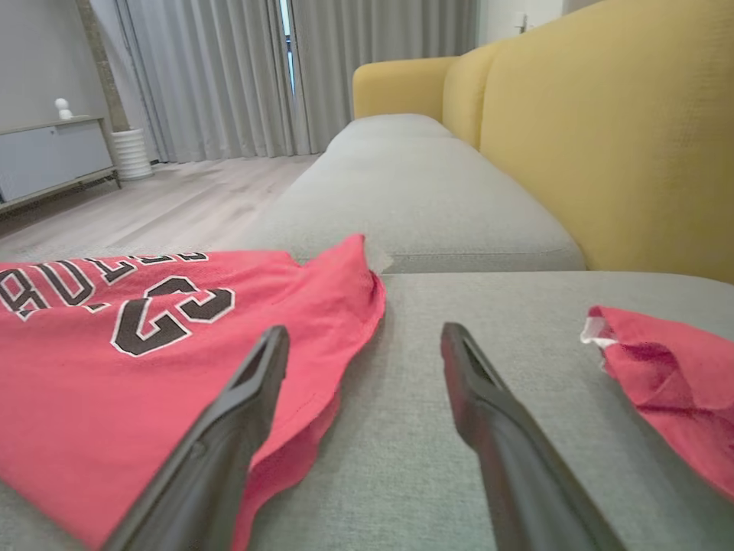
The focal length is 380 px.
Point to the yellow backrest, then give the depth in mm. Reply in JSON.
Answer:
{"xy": [672, 138], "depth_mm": 446}

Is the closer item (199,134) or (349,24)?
(349,24)

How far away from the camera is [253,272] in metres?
0.341

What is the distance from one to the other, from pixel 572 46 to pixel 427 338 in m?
0.703

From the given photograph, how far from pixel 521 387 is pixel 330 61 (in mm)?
3524

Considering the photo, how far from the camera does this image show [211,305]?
0.961 feet

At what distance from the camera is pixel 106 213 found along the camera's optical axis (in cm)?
212.1

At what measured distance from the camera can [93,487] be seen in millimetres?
158

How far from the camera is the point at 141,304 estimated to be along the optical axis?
282 millimetres

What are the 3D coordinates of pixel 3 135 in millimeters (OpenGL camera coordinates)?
(-1816, 702, -1833)

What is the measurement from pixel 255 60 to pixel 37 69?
4.986 ft

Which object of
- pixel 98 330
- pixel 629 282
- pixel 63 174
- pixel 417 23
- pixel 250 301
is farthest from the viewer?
pixel 417 23

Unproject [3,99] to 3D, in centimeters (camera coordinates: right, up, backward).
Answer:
(-215.9, 104.9, -218.3)

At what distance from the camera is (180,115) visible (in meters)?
3.429

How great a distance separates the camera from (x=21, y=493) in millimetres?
161

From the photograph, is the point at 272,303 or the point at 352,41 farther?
the point at 352,41

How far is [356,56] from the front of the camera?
125.55 inches

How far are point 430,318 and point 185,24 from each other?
12.575 ft
